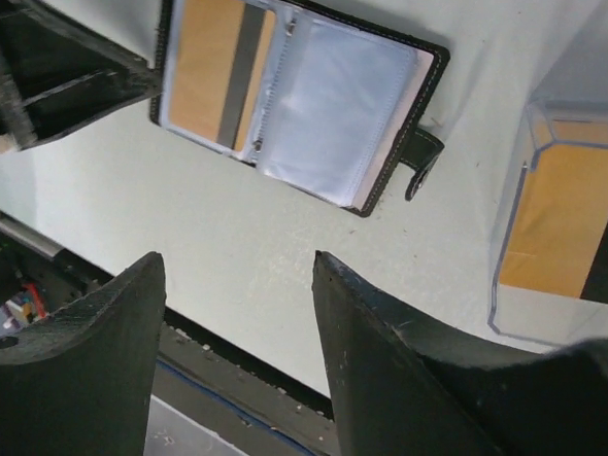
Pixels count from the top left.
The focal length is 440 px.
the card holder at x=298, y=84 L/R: Right.
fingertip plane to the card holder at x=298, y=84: 123 millimeters.
